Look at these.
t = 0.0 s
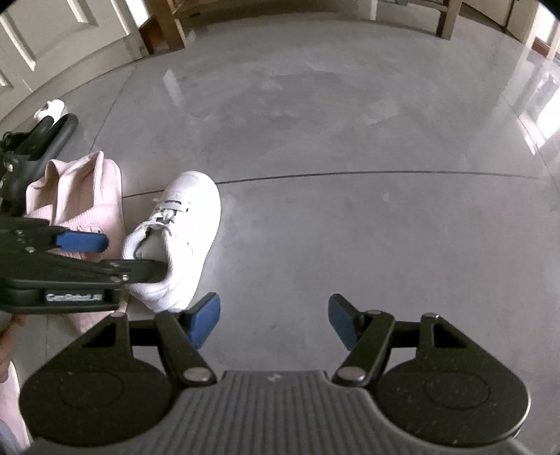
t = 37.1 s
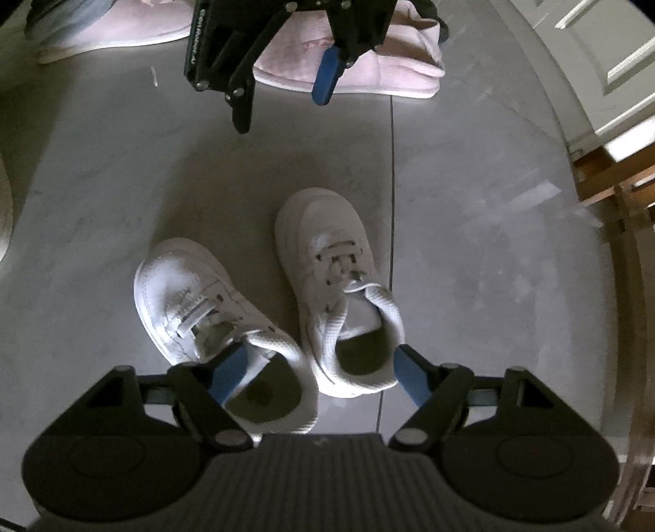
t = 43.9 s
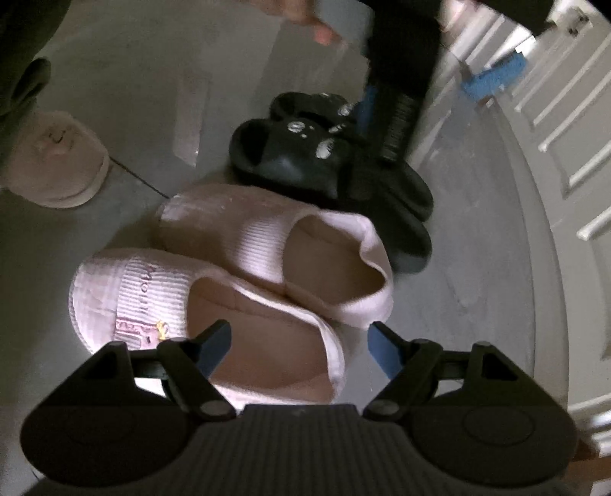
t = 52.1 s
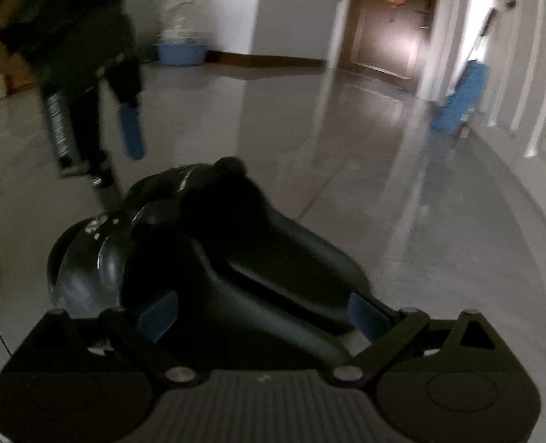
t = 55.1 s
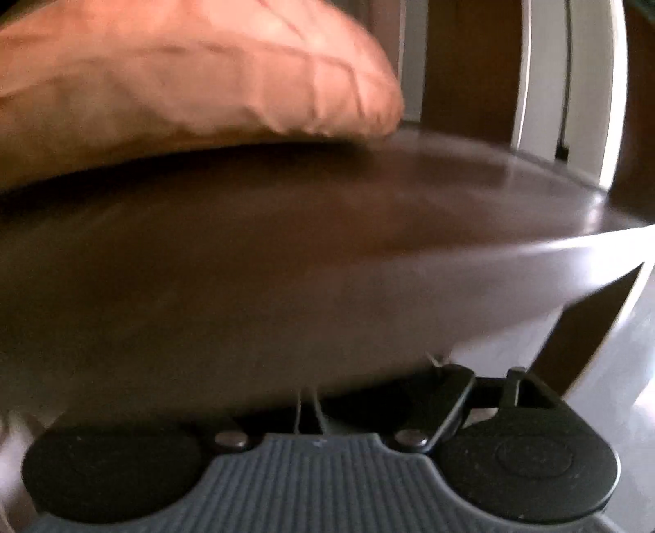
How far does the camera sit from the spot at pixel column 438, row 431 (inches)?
2.3 inches
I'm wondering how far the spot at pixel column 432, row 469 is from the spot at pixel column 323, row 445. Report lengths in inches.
0.9 inches
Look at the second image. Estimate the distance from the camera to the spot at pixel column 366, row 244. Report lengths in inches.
8.2 inches
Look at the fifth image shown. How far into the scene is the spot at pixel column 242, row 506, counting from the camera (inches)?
1.4 inches
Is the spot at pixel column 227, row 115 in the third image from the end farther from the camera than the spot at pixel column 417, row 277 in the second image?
Yep
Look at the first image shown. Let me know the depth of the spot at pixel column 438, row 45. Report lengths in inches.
15.4 inches
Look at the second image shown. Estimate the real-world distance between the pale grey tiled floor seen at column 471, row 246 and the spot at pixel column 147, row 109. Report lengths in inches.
13.3 inches
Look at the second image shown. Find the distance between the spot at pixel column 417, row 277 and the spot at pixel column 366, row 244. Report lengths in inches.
2.8 inches
